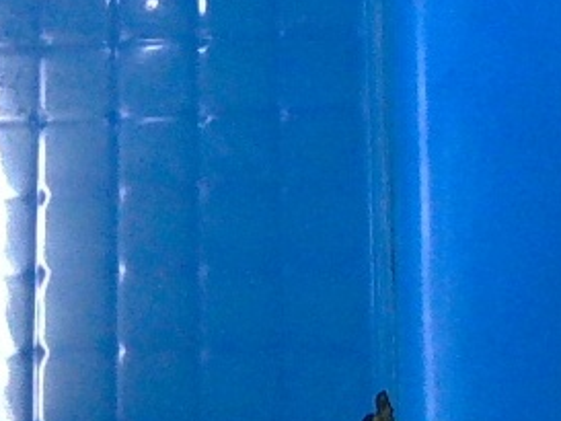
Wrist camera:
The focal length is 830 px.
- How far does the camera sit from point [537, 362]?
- 6.0 cm.
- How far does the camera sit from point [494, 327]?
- 6.0 cm.
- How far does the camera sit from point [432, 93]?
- 6.3 cm.
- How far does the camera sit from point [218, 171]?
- 22.3 cm.
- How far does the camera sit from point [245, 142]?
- 22.3 cm.
